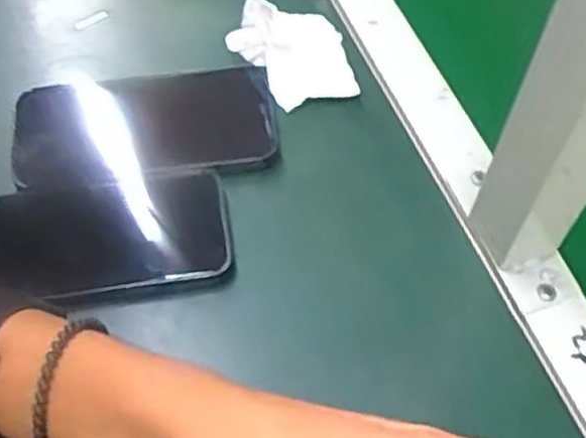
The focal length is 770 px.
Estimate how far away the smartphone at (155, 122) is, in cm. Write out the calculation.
Edges: (13, 141), (274, 115)
Real span across the view ≈ 16.7 cm
Span in the image = √((274 - 13)² + (141 - 115)²) = 262 px
Depth = focal length · real span / span in the image = 770 · 16.7 / 262 = 49.1 cm
